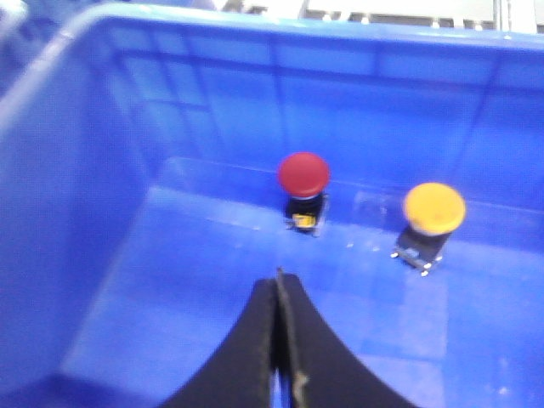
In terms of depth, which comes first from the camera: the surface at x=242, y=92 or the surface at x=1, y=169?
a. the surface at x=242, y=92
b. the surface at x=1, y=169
b
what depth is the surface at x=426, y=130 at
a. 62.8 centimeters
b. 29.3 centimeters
b
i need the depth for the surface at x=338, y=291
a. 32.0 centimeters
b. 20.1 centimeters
a
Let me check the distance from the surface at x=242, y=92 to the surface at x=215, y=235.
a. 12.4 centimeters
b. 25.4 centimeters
a
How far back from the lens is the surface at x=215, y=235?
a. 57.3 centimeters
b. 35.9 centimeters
b
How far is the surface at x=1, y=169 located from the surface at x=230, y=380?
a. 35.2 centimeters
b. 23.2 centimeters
b
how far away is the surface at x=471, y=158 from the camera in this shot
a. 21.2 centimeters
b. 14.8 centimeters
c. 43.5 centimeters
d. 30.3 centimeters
d
